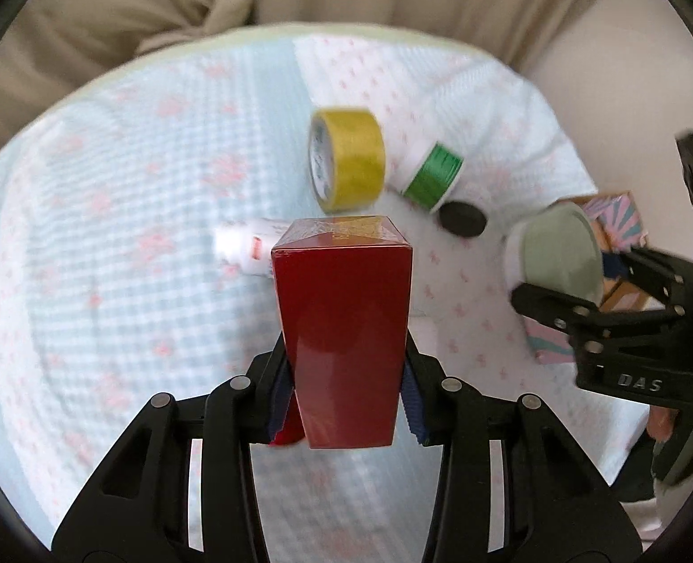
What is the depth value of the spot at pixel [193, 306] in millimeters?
226mm.
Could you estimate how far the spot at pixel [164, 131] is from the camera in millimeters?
266mm.
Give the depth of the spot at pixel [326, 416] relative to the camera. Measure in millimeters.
106mm.
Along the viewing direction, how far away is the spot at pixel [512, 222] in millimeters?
317mm.
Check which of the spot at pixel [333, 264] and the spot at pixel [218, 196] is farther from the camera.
The spot at pixel [218, 196].
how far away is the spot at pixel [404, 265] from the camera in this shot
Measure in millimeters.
81mm.
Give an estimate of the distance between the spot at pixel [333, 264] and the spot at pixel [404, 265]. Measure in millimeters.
21mm.
